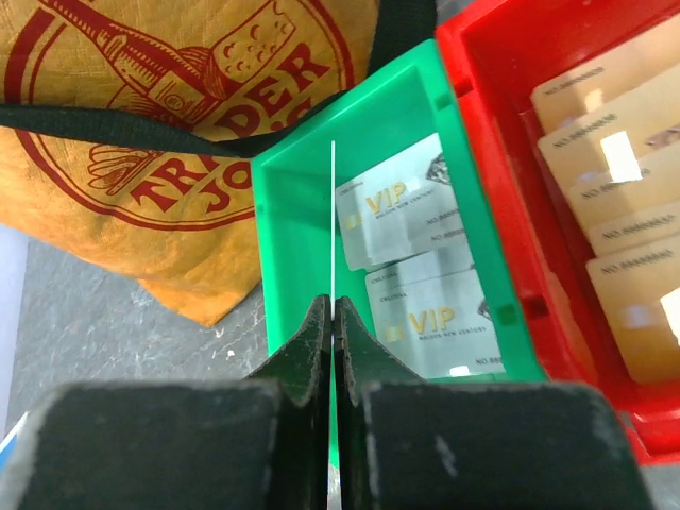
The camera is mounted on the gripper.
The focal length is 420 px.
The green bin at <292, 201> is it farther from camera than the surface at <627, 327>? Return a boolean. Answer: true
